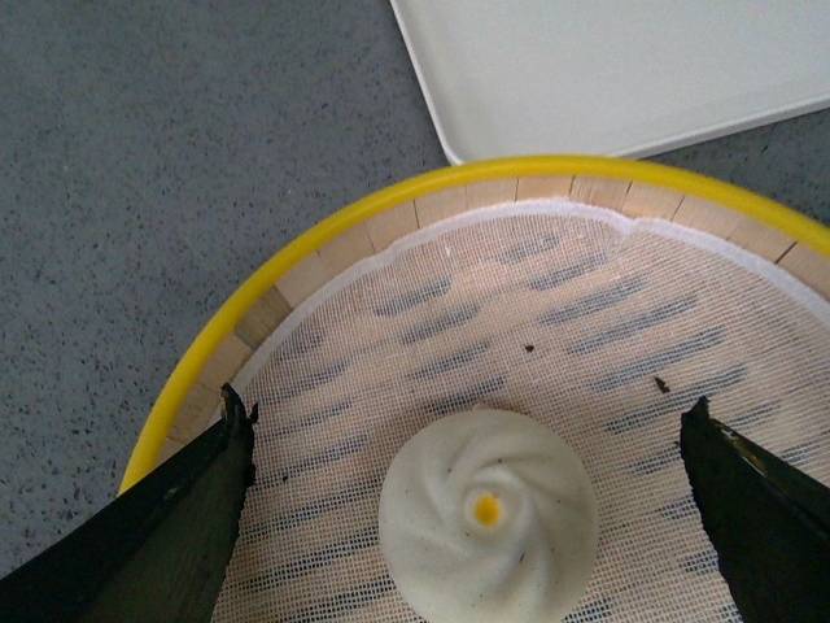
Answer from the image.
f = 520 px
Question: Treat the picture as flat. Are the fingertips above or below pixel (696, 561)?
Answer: above

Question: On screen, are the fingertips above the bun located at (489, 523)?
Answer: yes

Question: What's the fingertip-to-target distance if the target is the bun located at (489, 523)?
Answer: 33 millimetres

